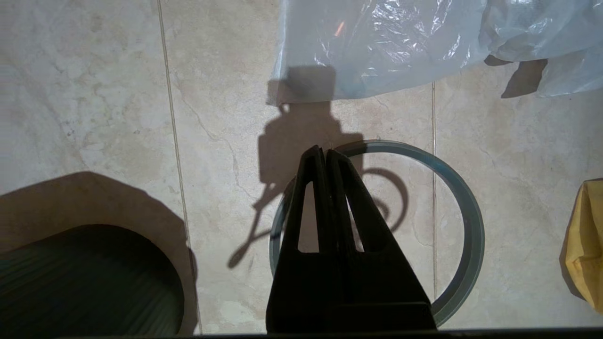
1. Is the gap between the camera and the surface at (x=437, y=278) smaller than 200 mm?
nope
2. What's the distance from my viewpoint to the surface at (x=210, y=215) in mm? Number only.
363
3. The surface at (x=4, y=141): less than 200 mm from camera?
nope
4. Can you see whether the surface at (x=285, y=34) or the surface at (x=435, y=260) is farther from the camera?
surface at (x=435, y=260)
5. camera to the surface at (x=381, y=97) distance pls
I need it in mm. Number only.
346
